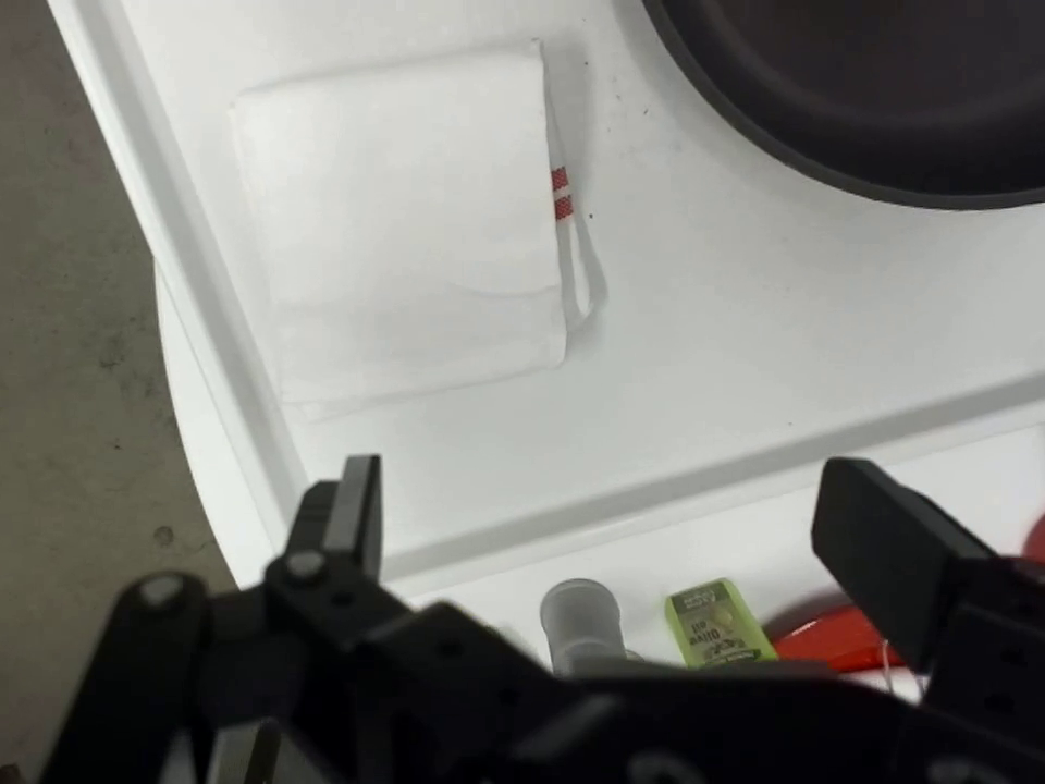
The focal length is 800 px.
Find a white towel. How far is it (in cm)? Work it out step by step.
Pixel: (403, 167)
Opposite edges: (387, 66), (440, 389)
Span in pixels = √((440 − 387)² + (389 − 66)²) = 327 px
True span ≈ 15.6 cm
Distance = focal length × true span / span in pixels = 800 × 15.6 / 327 = 38.2 cm
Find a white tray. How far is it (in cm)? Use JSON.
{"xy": [828, 322], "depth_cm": 41.0}
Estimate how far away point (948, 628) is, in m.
0.098
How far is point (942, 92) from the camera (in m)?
0.376
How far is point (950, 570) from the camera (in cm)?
12.4
